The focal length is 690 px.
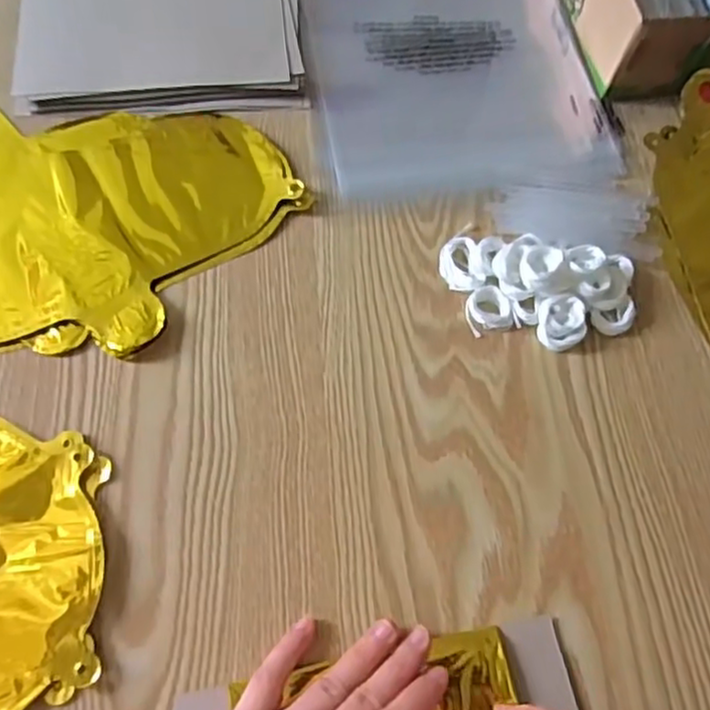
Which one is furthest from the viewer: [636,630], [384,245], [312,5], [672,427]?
[312,5]

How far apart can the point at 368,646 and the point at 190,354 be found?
195mm

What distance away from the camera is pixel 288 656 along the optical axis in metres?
0.336

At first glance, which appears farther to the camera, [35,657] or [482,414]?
[482,414]

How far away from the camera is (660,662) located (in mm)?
357

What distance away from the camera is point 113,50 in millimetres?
526

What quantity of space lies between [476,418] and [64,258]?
27.5cm

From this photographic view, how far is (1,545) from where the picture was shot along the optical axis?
1.168ft

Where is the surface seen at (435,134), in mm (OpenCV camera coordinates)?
(59, -161, 504)

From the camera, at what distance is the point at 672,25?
0.472 metres

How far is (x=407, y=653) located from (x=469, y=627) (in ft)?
0.129

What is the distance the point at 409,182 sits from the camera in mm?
483

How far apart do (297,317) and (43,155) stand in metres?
0.218

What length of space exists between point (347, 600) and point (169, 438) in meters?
0.135

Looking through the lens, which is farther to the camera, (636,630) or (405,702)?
(636,630)

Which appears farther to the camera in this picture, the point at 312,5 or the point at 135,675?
the point at 312,5

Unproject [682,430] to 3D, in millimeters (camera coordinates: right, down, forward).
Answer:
(194, 45, 412)

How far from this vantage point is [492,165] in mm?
492

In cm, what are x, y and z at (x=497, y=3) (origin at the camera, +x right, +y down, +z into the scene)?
(11.6, -28.6, 56.1)

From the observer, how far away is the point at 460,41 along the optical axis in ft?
1.774

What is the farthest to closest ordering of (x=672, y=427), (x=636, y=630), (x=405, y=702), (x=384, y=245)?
1. (x=384, y=245)
2. (x=672, y=427)
3. (x=636, y=630)
4. (x=405, y=702)

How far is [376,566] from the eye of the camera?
0.369 meters

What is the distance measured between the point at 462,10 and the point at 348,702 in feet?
1.660
